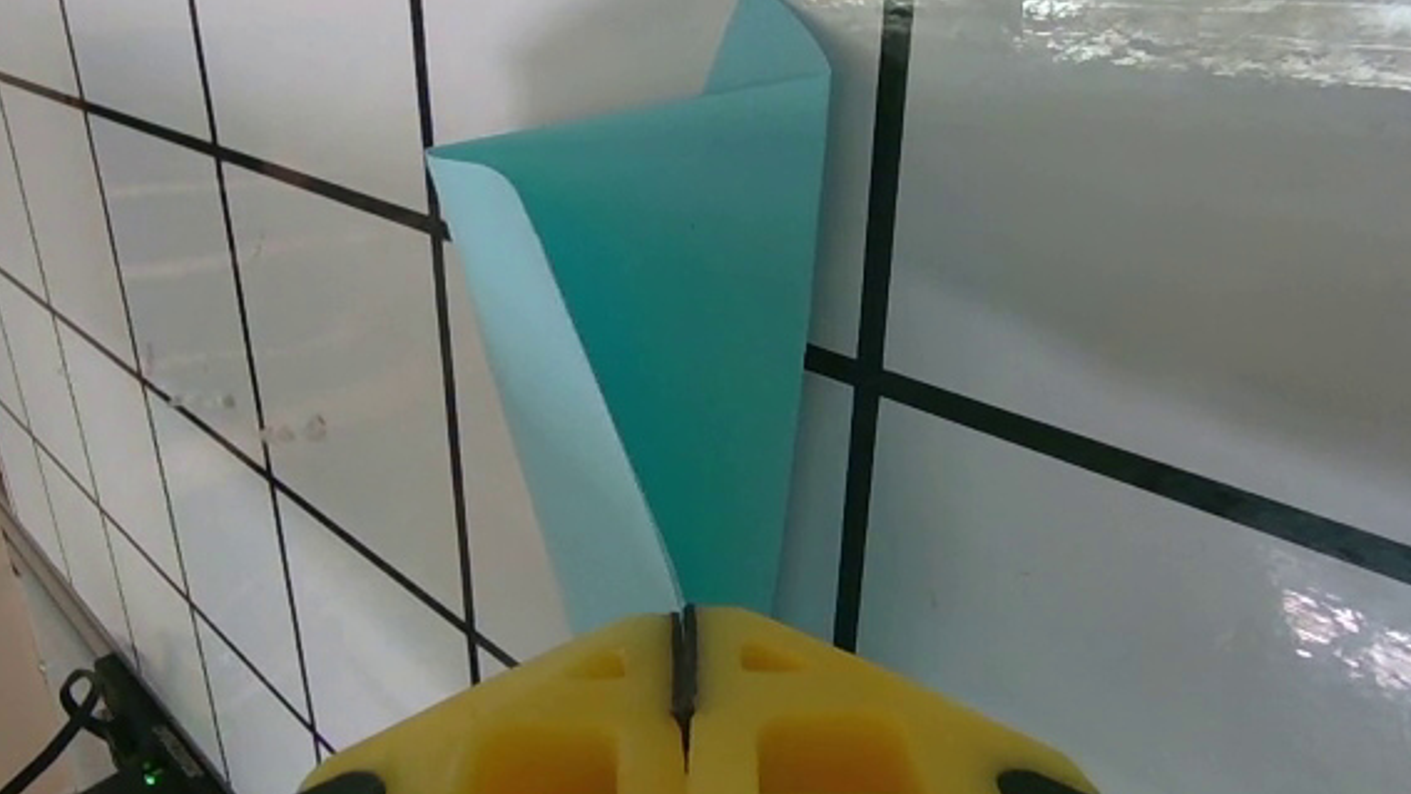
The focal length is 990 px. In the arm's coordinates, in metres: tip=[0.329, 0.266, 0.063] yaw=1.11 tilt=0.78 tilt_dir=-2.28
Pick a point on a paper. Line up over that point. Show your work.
Paper: at (690, 344)
Where the gripper would land: (951, 480)
Error right in the image ≈ -0.044 m
Error up in the image ≈ 0.010 m
Image right, in the arm's axes = (cos(yaw), sin(yaw)) = (cos(1.11), sin(1.11)) = (0.445, 0.896)
Image up, in the arm's axes = (-sin(yaw), cos(yaw)) = (-0.896, 0.445)
Move = error right * image right + error up * image up = -0.044 * (0.445, 0.896) + 0.010 * (-0.896, 0.445) = (-0.029, -0.035) m
Goal = tip + move = (0.329, 0.266) + (-0.029, -0.035) = (0.300, 0.231) m
Length of the move = sqrt((-0.029)^2 + (-0.035)^2) = 0.045 m
Lined up to begin with (within 0.02 m)? 0.045 >= 0.02, so no
